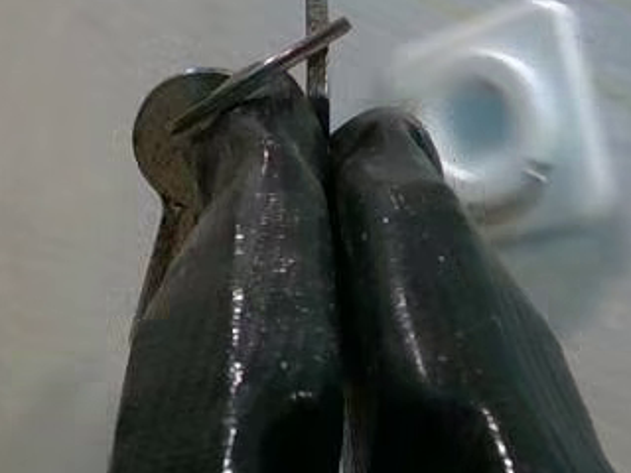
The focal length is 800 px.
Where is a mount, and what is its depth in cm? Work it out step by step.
Pixel: (501, 117)
Edge pixels: (471, 18), (527, 236)
Apparent size = sqrt((527 - 471)^2 + (236 - 18)^2) = 225 px
Actual size ≈ 4.2 cm
Distance from the camera = focal length * actual size / apparent size = 800 * 4.2 / 225 = 14.9 cm
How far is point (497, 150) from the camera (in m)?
0.145
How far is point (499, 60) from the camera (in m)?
0.147
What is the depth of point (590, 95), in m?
0.135
